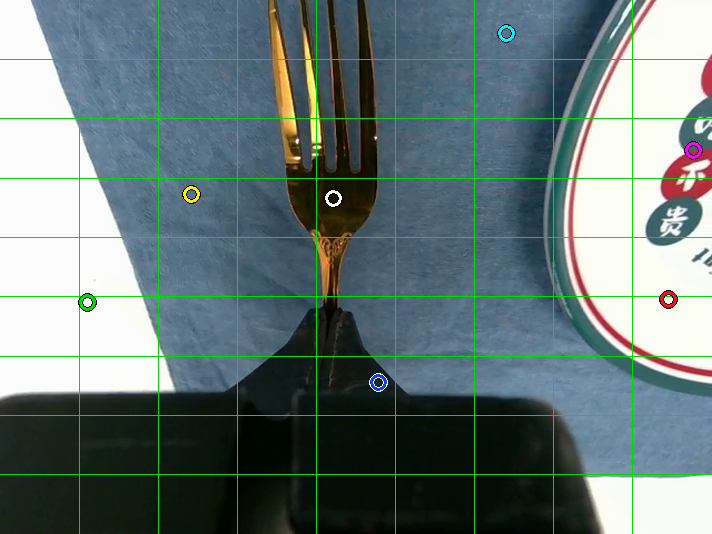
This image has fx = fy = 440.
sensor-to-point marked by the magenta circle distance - 135 millimetres.
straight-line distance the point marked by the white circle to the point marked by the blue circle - 63 millimetres.
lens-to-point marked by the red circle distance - 166 millimetres.
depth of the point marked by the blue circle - 85 millimetres.
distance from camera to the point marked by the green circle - 177 millimetres.
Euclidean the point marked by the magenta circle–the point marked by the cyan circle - 72 millimetres.
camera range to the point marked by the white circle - 129 millimetres.
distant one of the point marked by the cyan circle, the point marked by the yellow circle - The point marked by the yellow circle.
